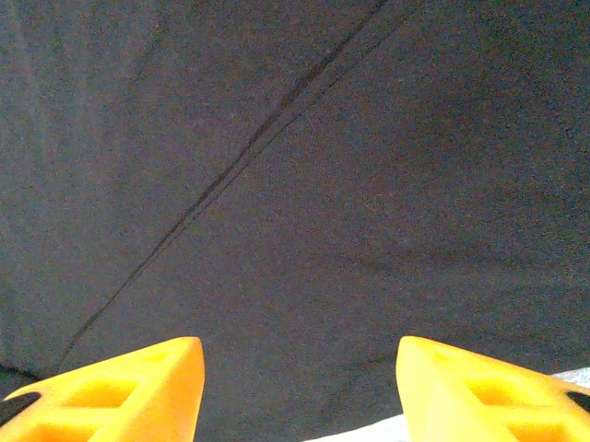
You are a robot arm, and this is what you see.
> Which one is less deep in the scene, pixel (515,159) or pixel (264,40)?
pixel (515,159)
> What is the depth value of pixel (295,368) (cm)?
20.5 cm
> Give me the depth of pixel (289,386). Give it in cm.
21.3 cm
> Please determine how far apart pixel (295,368) and pixel (515,159) are. Give it in cm.
15.5 cm
> What's nearer the camera in this picture, pixel (126,62) or pixel (8,164)?
pixel (126,62)
